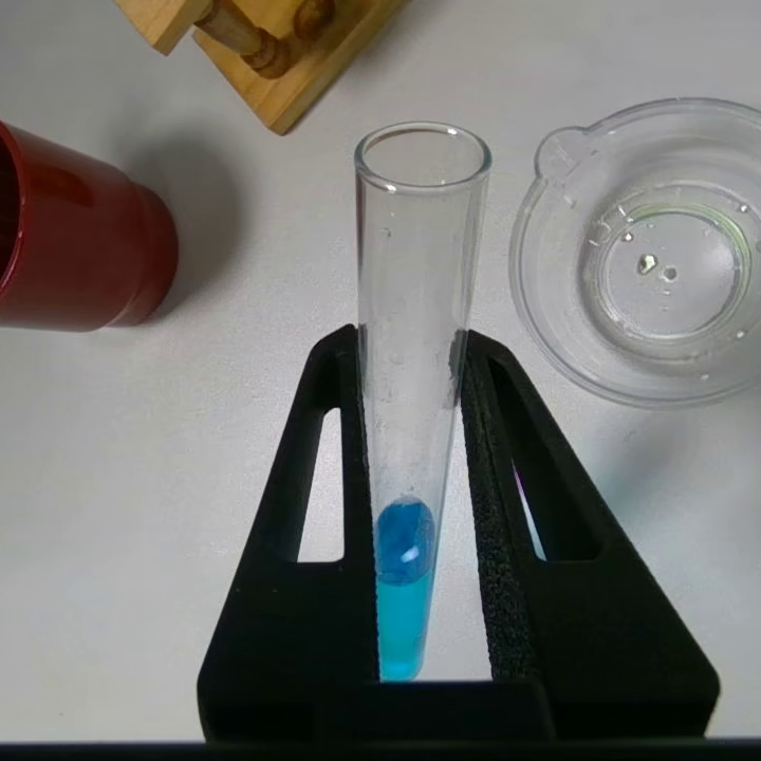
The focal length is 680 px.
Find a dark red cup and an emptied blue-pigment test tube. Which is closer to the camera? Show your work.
Dark red cup: at (78, 273), depth ≈ 26.8 cm
Emptied blue-pigment test tube: at (411, 421), depth ≈ 12.3 cm
Comparison: 12.3 < 26.8
Answer: emptied blue-pigment test tube
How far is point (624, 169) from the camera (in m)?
0.238
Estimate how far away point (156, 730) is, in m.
0.326
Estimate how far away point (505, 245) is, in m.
0.258
